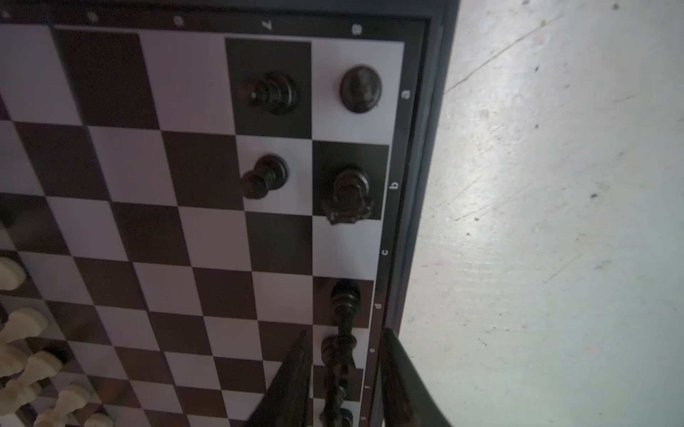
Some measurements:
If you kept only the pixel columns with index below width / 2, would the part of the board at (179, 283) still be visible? Yes.
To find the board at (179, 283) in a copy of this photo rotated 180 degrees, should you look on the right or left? Right.
